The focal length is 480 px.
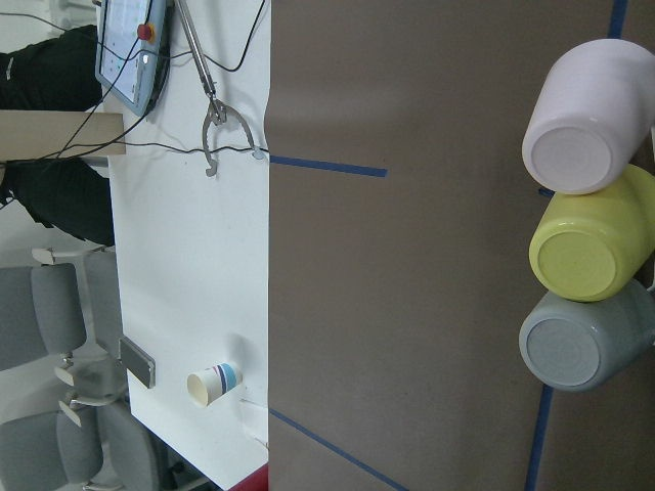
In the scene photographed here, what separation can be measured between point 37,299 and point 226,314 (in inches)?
62.44

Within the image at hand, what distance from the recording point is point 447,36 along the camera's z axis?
1.543ft

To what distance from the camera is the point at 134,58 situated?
3.184 feet

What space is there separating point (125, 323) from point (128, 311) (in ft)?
0.168

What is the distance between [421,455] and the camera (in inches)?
23.11

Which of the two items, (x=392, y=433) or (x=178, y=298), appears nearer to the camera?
(x=392, y=433)

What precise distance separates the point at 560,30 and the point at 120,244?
111.0 cm

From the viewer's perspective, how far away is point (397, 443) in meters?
0.608

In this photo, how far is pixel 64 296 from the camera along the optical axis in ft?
7.029

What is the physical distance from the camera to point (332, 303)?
2.089 ft

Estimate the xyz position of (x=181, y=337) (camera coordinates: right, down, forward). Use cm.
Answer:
(-33.9, 20.6, 110.5)

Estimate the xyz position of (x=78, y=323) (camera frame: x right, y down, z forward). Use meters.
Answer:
(-1.161, 0.351, 2.210)

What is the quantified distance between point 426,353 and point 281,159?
316mm

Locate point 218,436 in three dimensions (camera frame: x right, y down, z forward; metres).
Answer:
(-0.249, 0.428, 1.084)

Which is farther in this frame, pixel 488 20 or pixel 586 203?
pixel 488 20

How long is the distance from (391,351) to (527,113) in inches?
12.23

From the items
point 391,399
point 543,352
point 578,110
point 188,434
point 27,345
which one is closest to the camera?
point 578,110

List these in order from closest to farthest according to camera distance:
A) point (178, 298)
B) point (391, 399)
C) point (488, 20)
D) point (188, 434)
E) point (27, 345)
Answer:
point (488, 20), point (391, 399), point (178, 298), point (188, 434), point (27, 345)

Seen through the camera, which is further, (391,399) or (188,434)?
(188,434)

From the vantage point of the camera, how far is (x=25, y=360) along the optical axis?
2.115m

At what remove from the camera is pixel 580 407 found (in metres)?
0.451

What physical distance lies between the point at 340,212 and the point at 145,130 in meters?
0.648

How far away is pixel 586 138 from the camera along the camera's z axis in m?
0.272
